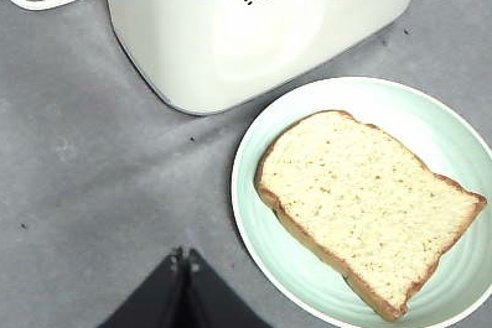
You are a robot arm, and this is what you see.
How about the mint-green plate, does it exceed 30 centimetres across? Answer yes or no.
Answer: No.
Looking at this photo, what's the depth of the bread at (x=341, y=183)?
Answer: ~41.1 centimetres.
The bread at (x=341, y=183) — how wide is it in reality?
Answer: ~13.9 centimetres.
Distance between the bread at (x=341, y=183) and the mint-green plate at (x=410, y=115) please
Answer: ~9.4 centimetres.
